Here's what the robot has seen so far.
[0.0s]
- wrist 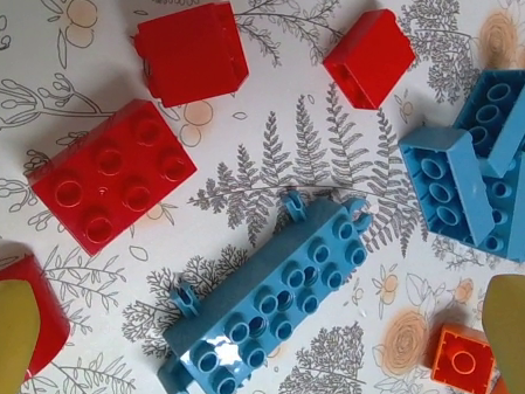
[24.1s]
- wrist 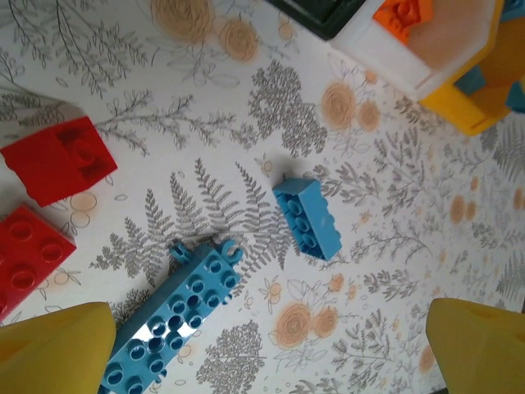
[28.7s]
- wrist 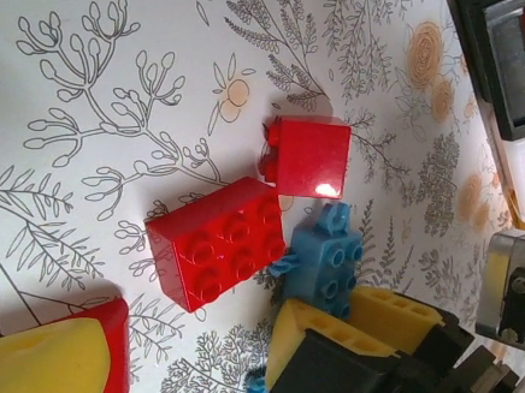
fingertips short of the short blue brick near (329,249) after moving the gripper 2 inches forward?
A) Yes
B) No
A
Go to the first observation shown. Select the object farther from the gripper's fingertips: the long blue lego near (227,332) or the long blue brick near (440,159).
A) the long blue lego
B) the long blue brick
B
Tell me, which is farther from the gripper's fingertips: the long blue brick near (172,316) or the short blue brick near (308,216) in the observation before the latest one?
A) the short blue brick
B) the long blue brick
A
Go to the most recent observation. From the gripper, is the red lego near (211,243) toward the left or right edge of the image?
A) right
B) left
B
